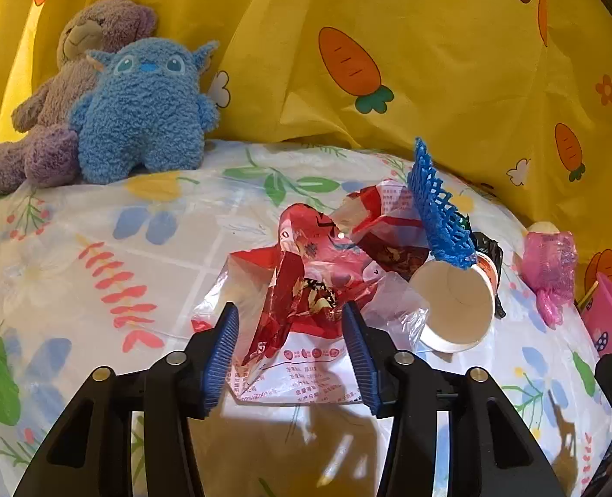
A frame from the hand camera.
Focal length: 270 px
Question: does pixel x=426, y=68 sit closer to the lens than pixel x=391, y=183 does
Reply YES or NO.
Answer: NO

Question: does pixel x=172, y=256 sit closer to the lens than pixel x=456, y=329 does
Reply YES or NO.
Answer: NO

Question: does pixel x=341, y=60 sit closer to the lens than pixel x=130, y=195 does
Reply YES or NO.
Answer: NO

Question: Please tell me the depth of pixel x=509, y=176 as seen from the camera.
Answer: 362 mm

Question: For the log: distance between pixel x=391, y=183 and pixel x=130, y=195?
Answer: 250 mm

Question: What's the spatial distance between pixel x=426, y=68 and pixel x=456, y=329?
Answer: 374 mm

